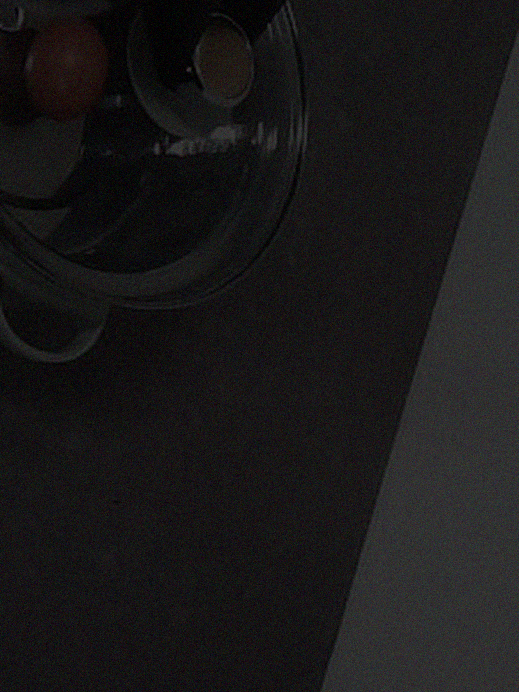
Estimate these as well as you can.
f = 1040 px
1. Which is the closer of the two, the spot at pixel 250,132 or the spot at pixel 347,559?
The spot at pixel 250,132.
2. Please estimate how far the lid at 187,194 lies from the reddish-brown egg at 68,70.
Approximately 10.0 centimeters.
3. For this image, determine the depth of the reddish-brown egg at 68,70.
Approximately 55.0 centimeters.
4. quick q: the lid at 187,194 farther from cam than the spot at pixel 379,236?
No.
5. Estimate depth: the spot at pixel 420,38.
Approximately 94.4 centimeters.
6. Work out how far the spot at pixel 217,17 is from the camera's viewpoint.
Approximately 49.5 centimeters.
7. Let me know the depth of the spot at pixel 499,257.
Approximately 96.7 centimeters.
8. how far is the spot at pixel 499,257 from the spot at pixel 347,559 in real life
Approximately 31.5 centimeters.
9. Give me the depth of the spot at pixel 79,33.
Approximately 55.6 centimeters.
